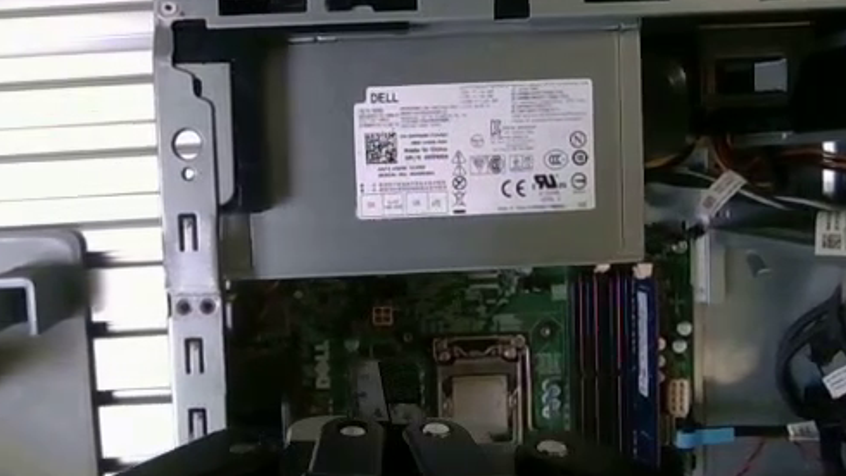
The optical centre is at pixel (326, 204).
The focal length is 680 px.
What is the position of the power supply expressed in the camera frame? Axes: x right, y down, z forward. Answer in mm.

[38, -17, 221]

